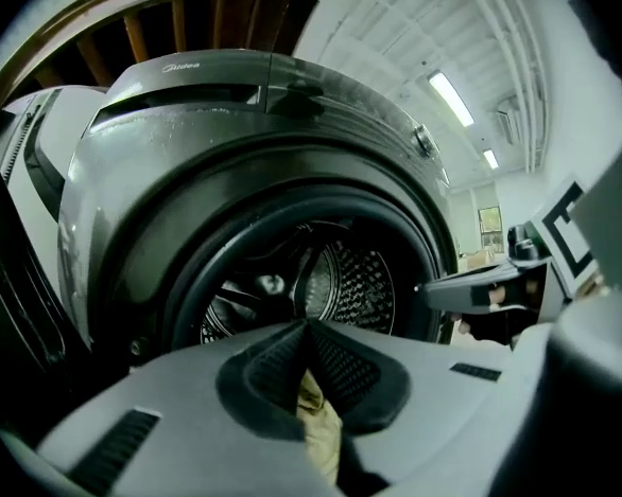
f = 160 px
please estimate depth for the spot at (x=207, y=156)
A rough figure will do.
96 mm
The spot at (x=208, y=157) or the spot at (x=427, y=141): which one is farther away from the camera?
the spot at (x=427, y=141)
Compute the depth of the spot at (x=175, y=118) in camera coordinates. A rough figure will do.
74 mm
